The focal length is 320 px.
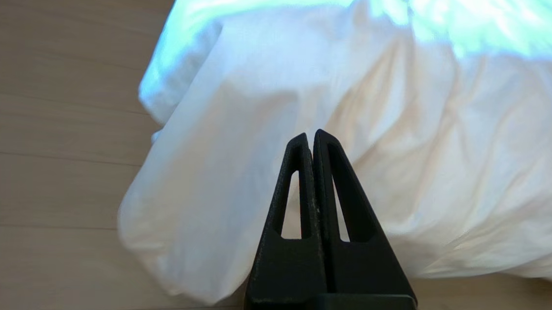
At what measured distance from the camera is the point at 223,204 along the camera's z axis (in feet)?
1.205

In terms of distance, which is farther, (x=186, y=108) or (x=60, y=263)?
(x=60, y=263)

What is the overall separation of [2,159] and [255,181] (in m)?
0.844

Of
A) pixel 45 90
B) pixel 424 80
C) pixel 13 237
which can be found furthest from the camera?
pixel 45 90

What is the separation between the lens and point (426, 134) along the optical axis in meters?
0.408

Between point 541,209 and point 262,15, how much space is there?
1.887 feet

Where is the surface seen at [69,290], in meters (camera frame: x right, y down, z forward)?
(-0.483, 0.318, 0.745)

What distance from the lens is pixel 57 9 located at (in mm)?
1126

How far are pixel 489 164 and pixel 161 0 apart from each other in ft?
4.403

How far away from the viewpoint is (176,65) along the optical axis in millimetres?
367

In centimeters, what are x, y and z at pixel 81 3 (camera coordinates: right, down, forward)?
(-71.3, -56.0, 117.7)

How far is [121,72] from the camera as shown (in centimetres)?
108.5

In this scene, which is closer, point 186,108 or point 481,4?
point 186,108

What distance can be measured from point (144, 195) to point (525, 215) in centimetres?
61.8

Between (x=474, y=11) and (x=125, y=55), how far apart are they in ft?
3.549

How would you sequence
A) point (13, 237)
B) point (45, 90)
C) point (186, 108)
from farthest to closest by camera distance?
point (45, 90), point (13, 237), point (186, 108)

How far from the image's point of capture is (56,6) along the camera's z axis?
3.711ft

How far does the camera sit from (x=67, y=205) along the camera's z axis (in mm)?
824

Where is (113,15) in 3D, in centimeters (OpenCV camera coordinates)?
(-60.7, -52.6, 120.1)

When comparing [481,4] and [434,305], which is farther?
[434,305]

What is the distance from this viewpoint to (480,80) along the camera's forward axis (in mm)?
589

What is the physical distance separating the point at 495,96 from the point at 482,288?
85.1 centimetres

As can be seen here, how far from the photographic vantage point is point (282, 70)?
349 mm
